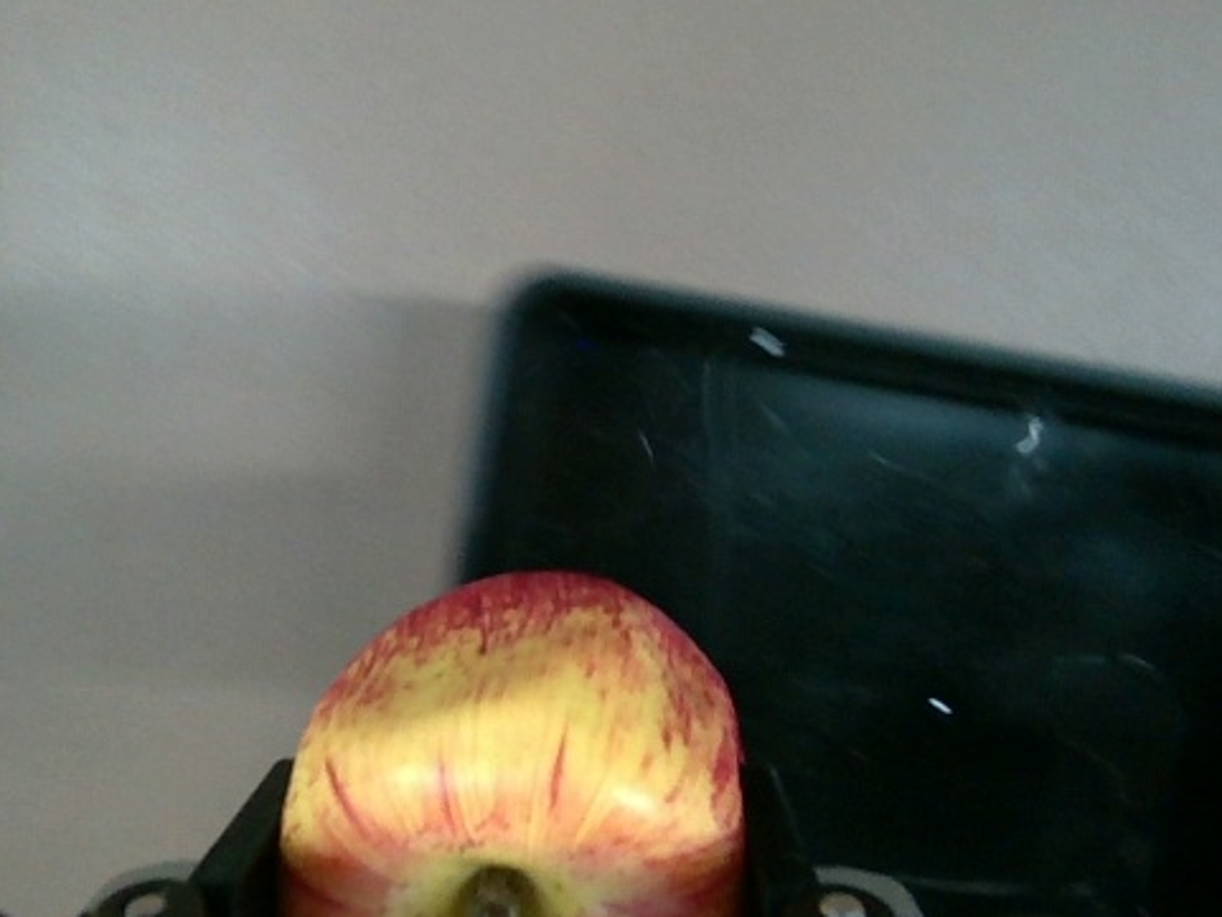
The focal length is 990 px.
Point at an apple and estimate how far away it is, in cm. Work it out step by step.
Pixel: (511, 811)
Opposite edges: (283, 819), (740, 819)
Size in the image = 740 - 283 = 457 px
Actual size ~ 6.1 cm
Distance from the camera = focal length * actual size / size in the image = 990 * 6.1 / 457 = 13.2 cm
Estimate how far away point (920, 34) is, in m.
0.297
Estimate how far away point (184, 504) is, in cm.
32.5
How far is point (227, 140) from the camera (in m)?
0.306
